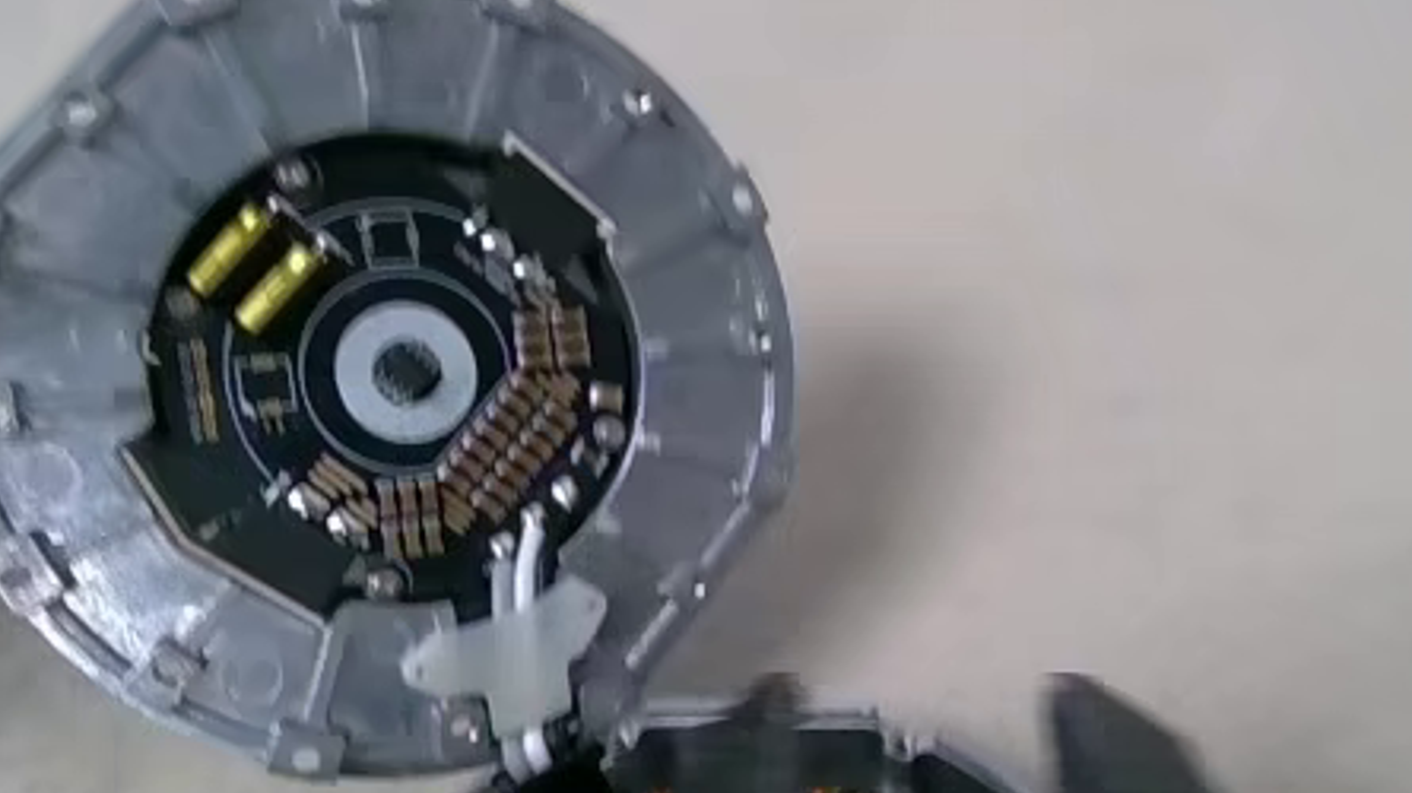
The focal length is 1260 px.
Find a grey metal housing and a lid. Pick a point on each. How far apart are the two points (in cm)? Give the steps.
Grey metal housing: pixel (245, 58), depth ~ 11.2 cm
Lid: pixel (360, 344), depth ~ 12.1 cm
Offset across the image ~ 2.6 cm
Depth offset = 12.1 - 11.2 = 0.9 cm
Total distance = sqrt(offset across the image**2 + depth offset**2) = sqrt(2.6**2 + 0.9**2) = 2.8 cm
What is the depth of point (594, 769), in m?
0.116
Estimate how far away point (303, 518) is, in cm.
11.9
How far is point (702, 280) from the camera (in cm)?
12.6
